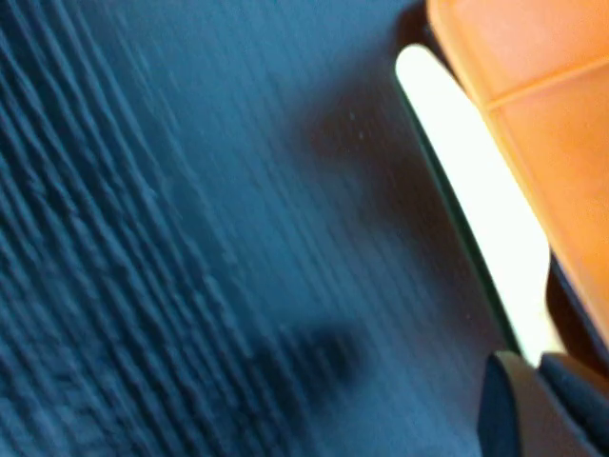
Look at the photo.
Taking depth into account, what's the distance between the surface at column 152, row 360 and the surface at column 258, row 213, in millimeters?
Around 47 millimeters, point to point.

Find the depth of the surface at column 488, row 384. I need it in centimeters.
Roughly 11.3 centimeters.

